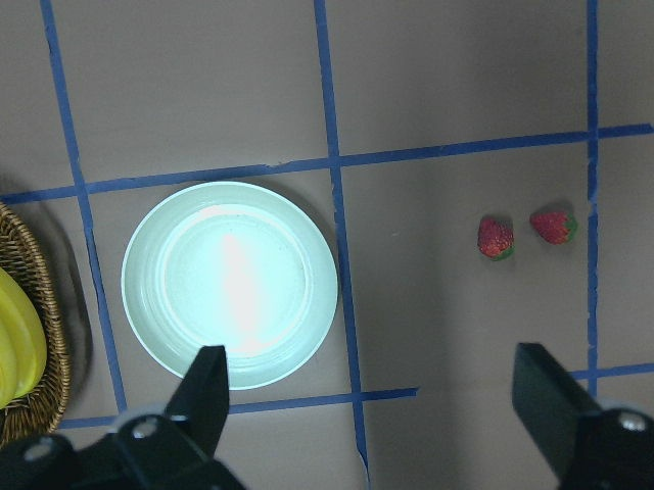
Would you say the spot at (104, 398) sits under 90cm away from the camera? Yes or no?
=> Yes
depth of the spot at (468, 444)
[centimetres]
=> Roughly 49.7cm from the viewpoint.
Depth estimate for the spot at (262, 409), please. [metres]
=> The depth is 0.488m.
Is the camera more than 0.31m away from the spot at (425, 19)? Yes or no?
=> Yes
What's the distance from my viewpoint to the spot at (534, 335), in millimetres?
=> Close to 475mm.
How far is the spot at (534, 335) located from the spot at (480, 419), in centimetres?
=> It comes to 10.3cm.
